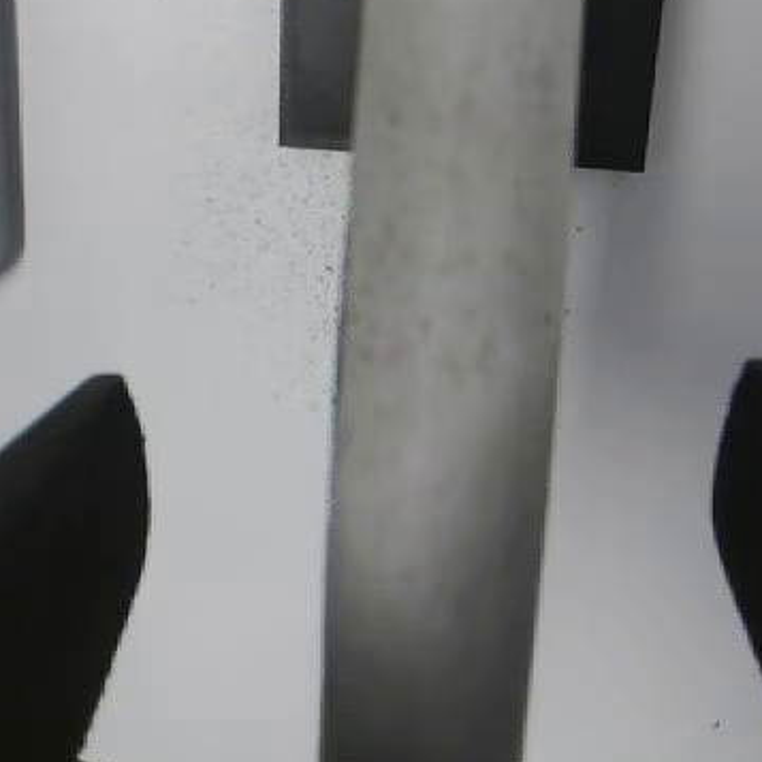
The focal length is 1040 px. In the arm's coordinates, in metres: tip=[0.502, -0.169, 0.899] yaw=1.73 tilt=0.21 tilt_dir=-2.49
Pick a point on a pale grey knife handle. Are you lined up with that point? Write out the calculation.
Pale grey knife handle: pixel (442, 406)
Where the gripper would land: (436, 456)
Error right in the picture ≈ 0.003 m
Error up in the picture ≈ 0.018 m
Picture right, in the arm's axes = (cos(yaw), sin(yaw)) = (cos(1.73), sin(1.73)) = (-0.159, 0.987)
Picture up, in the arm's axes = (-sin(yaw), cos(yaw)) = (-0.987, -0.159)
Move = error right × picture right + error up × picture up = 0.003 × (-0.159, 0.987) + 0.018 × (-0.987, -0.159) = (-0.018, 0.000) m
Goal = tip + move = (0.502, -0.169) + (-0.018, 0.000) = (0.484, -0.169) m
Length of the move = √((-0.018)² + 0.000²) = 0.018 m
Lined up (within 0.02 m)? 0.018 < 0.02, so yes
